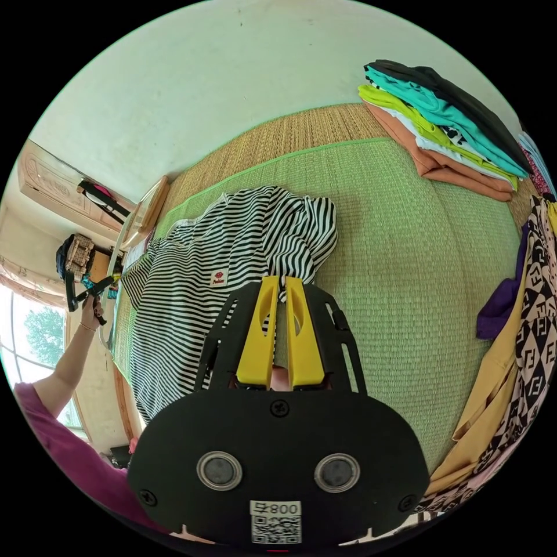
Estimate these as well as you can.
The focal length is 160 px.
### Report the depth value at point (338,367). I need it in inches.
Around 2.4 in.

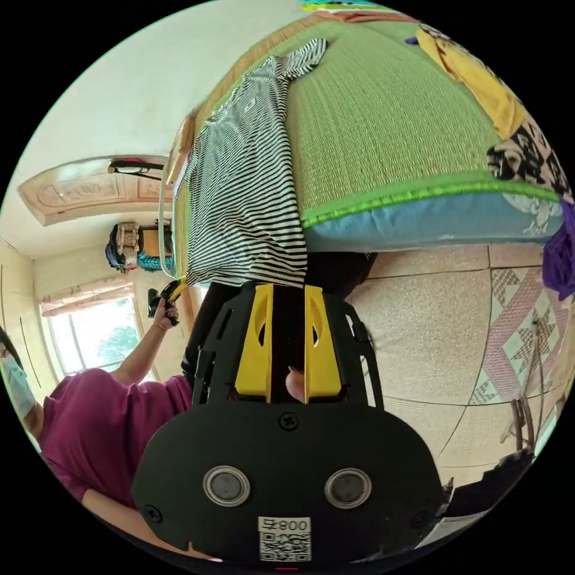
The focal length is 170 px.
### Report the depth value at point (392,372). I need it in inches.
Around 23.7 in.

